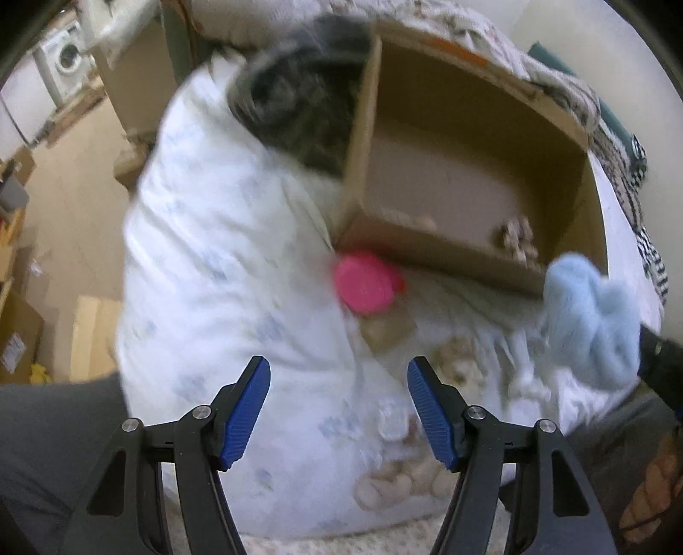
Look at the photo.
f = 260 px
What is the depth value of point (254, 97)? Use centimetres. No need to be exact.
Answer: Roughly 21 cm.
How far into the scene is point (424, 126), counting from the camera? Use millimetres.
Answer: Roughly 252 mm.
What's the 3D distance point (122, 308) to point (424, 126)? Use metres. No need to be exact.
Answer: Roughly 0.36 m.
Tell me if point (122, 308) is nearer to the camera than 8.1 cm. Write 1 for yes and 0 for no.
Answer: 0
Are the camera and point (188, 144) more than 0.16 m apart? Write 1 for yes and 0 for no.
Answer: 1
